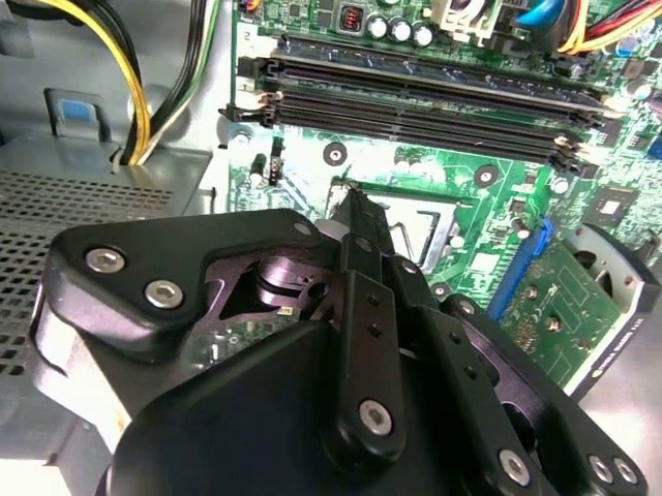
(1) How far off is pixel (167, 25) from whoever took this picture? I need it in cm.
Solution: Pixel (167, 25) lies at roughly 16.9 cm from the camera.
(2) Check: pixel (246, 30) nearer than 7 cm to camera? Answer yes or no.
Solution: No.
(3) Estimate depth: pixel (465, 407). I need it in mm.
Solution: In camera coordinates, pixel (465, 407) has a depth of 75 mm.
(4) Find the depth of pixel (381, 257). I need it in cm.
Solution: Pixel (381, 257) sits 12.5 cm from the camera.
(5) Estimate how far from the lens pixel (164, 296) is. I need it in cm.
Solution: Seen from the camera, pixel (164, 296) lies at a depth of 7.1 cm.
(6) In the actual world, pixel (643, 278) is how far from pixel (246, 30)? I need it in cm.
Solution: Pixel (643, 278) and pixel (246, 30) are 18.4 cm apart.
